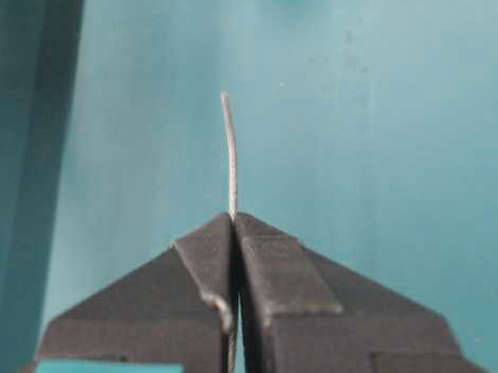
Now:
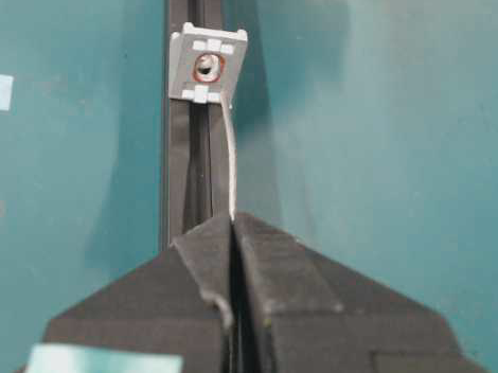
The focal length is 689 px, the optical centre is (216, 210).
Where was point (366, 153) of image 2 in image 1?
[175, 114]
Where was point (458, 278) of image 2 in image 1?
hidden
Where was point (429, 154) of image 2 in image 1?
[254, 110]
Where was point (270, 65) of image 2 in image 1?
[89, 0]
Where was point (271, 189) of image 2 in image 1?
[53, 168]
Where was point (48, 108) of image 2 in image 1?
out of view
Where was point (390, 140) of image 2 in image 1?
[211, 94]
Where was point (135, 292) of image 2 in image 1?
on the gripper
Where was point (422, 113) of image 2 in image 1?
[262, 53]
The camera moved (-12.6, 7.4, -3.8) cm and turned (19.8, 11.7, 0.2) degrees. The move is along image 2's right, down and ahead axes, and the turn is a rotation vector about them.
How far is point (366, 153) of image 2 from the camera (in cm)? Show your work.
In image 1: (175, 114)
Lens distortion: small
With the camera's turn undone = (175, 114) rotated by (-19.8, -11.7, -0.2) degrees = (27, 357)
Shift in x = 27 − 366 = -339 px
Pixels from centre = 27 − 216 = -189 px
Depth = (focal length × move right − pixels from centre × move ahead) / shift = (689 × (-12.6) − (-189) × (-3.8)) / (-339) = (-8681.4 − 718.2) / (-339) = -9399.6 / (-339) = 27.7 cm
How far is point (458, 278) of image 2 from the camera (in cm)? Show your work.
In image 1: hidden, so can't triangulate
Estimated depth ≈ 24.9 cm
